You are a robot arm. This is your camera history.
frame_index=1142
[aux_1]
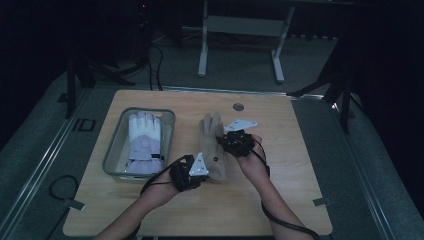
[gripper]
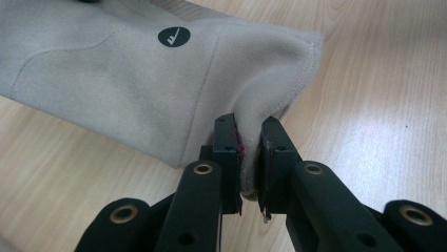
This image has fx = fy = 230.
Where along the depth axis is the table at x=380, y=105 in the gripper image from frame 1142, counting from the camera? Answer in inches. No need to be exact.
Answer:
7
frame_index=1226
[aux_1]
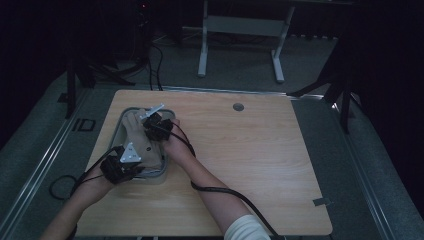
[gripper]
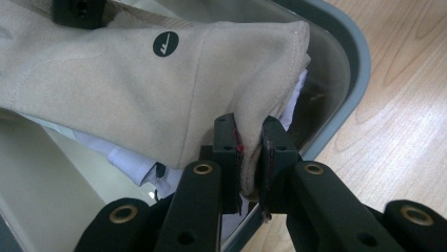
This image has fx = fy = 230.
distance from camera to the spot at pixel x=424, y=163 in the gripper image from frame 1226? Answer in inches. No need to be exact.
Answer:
6
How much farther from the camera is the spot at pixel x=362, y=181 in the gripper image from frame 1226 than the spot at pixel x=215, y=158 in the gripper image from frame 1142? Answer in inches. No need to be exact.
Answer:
4
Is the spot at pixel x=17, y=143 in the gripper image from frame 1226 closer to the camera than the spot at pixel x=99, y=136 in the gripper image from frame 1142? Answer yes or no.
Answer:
yes
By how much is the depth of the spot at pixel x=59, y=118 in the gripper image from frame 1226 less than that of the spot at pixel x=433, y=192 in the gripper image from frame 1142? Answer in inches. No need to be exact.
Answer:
2
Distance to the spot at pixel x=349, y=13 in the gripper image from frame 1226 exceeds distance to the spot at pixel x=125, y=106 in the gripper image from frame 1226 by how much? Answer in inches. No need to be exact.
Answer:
4
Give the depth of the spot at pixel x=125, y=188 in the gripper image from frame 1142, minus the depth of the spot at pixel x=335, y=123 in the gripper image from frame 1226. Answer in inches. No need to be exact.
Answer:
4
